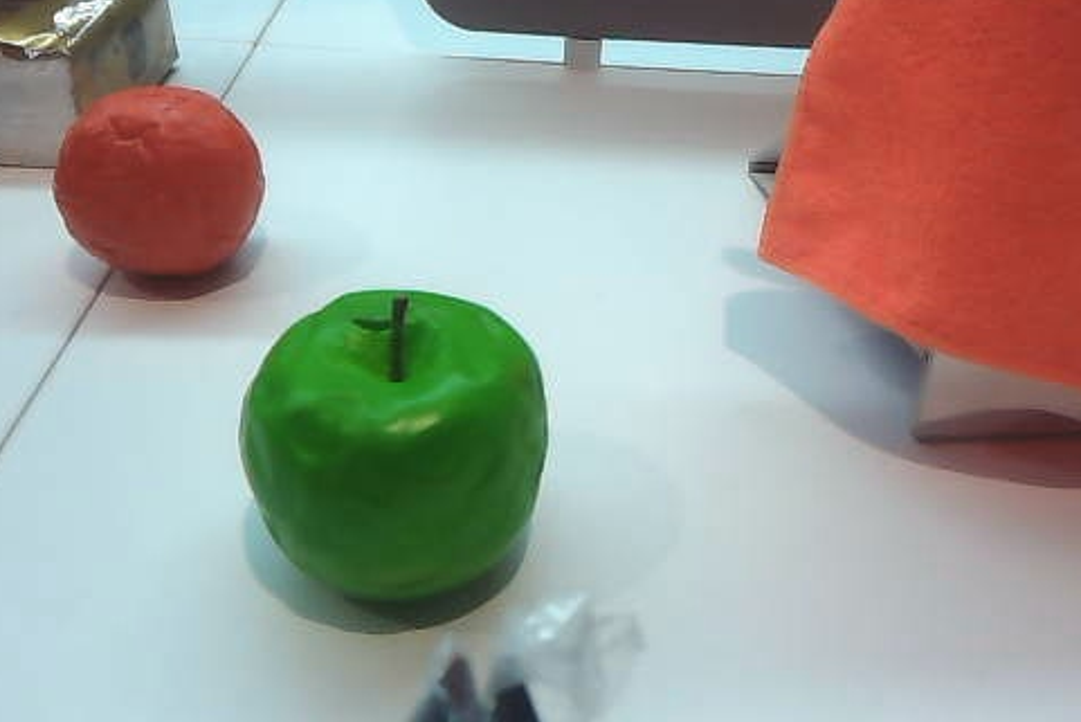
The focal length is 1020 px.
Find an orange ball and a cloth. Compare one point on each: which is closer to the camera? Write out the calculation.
Orange ball: pixel (158, 169), depth ~ 36.3 cm
Cloth: pixel (1032, 158), depth ~ 29.1 cm
Comparison: 29.1 < 36.3
Closer to the camera: cloth
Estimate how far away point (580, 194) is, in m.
0.493
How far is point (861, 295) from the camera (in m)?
0.327
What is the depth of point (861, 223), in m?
0.326
